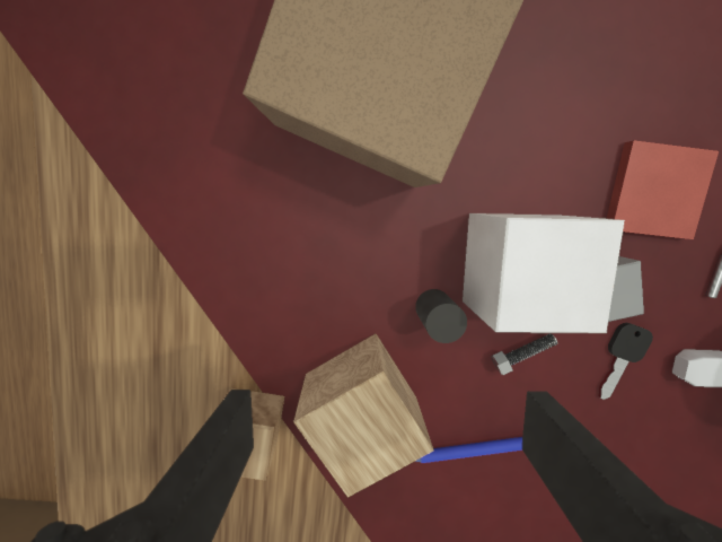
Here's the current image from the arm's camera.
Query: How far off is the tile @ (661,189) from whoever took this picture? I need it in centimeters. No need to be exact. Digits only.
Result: 20
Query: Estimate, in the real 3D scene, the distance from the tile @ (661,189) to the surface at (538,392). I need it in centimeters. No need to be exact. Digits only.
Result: 16
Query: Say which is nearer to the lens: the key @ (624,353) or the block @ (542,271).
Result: block
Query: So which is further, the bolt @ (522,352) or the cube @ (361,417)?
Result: bolt
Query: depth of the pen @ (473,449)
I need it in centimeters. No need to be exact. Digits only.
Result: 23
